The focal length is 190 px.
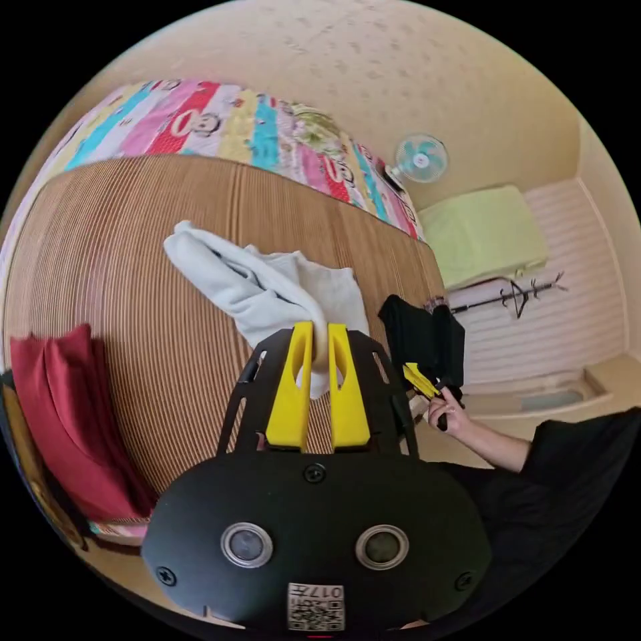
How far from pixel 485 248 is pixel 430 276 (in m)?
0.959

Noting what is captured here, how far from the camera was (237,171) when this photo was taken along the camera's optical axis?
1.138 ft

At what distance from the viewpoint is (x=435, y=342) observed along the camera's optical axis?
0.621m

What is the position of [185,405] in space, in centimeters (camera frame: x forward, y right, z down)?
(23.1, -22.0, 12.4)

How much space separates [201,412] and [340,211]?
652 mm

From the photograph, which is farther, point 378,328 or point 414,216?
point 414,216

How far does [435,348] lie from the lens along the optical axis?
612mm

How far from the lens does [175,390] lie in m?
0.229

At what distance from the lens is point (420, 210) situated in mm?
1519

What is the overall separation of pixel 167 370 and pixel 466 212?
215.9 centimetres

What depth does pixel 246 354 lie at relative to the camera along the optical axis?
1.020 ft

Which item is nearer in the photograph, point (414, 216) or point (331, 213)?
point (331, 213)

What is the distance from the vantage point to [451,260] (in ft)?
4.594

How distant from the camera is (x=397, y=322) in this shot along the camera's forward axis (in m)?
0.544

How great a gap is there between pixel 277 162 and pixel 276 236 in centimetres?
30.2

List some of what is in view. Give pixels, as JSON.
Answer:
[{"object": "colourful patterned sheet", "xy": [220, 127]}, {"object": "folded red garment", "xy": [60, 412]}, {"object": "striped brown mat", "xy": [135, 266]}, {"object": "white long sleeve", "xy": [261, 294]}]

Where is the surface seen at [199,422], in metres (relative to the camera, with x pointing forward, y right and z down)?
(0.237, -0.199, 0.152)

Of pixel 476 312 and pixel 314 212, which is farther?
pixel 476 312
